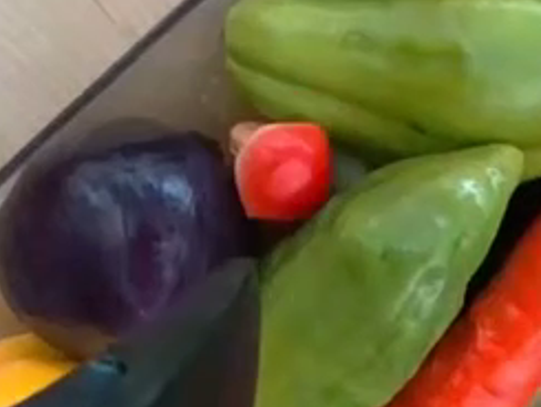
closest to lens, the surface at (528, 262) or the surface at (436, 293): The surface at (436, 293)
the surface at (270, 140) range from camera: 180 millimetres
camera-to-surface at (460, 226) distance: 159 millimetres
